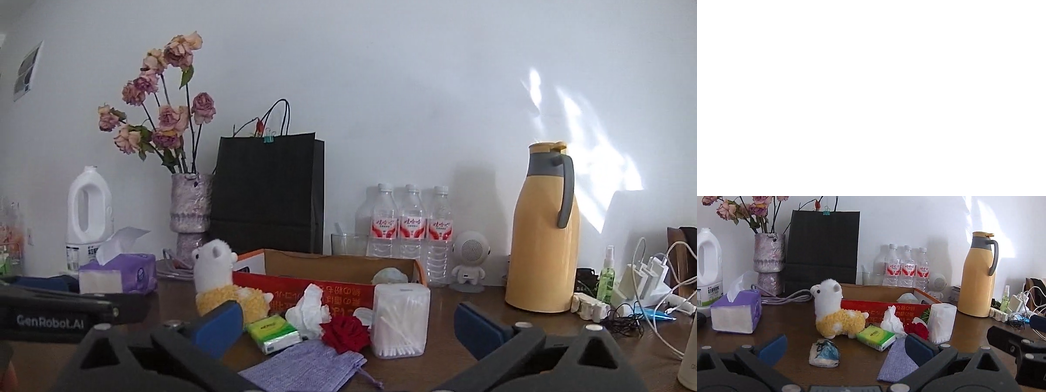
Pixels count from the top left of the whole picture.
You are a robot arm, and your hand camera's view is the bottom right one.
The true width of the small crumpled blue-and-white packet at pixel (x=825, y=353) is 5.0 cm.
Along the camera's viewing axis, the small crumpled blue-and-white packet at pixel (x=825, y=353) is 28.3 cm out.
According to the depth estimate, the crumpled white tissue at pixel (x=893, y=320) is 38.0 cm from the camera.
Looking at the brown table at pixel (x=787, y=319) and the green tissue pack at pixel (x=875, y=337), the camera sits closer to the green tissue pack.
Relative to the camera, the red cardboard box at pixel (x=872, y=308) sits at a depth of 39.5 cm.
